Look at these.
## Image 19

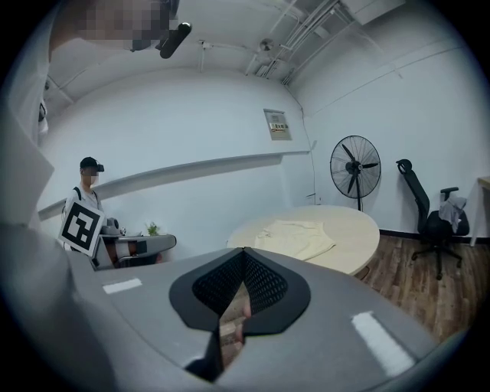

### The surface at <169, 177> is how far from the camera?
1.24 m

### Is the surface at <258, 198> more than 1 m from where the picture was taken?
Yes

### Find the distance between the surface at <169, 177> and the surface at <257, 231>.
1.18 m

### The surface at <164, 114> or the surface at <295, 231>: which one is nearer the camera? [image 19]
The surface at <295, 231>

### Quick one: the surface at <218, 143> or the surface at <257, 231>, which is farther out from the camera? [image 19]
The surface at <218, 143>

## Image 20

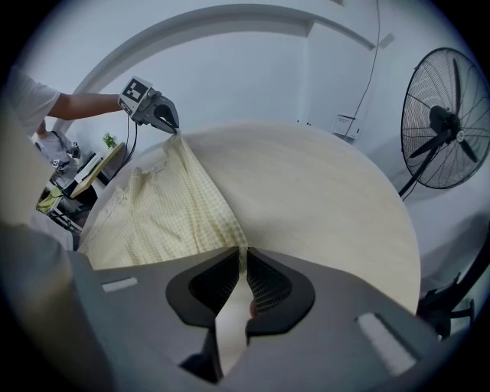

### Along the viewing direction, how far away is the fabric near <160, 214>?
0.20 m

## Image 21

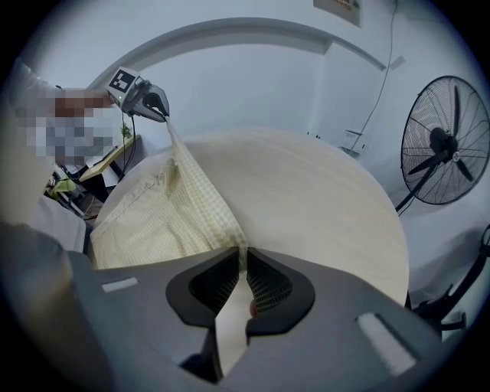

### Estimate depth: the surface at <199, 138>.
0.51 m

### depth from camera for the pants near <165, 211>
0.23 m

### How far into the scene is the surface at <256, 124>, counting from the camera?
0.99 m

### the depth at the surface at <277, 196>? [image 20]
0.21 m

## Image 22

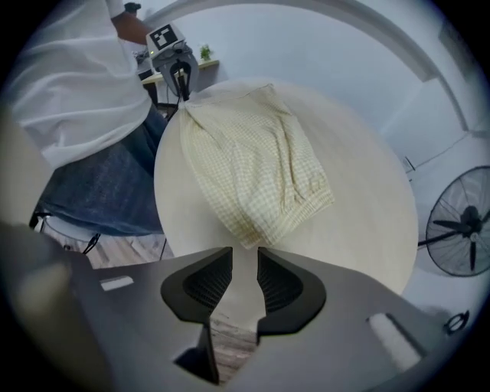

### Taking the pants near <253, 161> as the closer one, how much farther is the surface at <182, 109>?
0.08 m

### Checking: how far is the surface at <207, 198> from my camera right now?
0.15 m

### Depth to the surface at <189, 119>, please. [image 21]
0.90 m

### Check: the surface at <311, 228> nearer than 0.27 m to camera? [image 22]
Yes

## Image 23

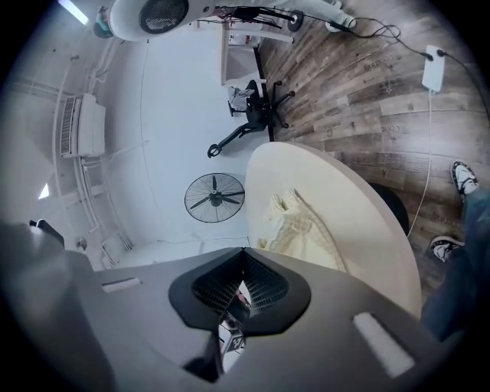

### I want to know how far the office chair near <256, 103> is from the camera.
1.06 m

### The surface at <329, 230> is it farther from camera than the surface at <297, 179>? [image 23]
No

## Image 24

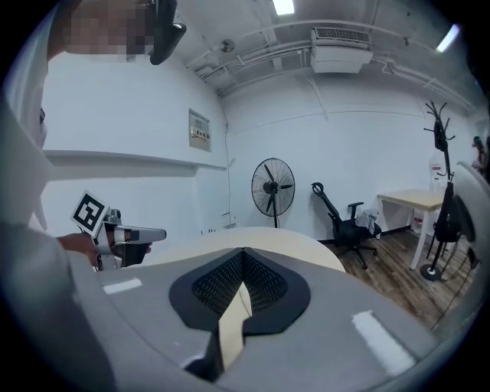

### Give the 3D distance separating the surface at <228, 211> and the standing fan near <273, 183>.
0.96 m

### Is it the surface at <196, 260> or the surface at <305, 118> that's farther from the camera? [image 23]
The surface at <305, 118>

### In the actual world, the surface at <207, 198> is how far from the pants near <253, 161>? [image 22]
0.08 m

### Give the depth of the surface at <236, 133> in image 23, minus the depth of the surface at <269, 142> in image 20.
0.92 m

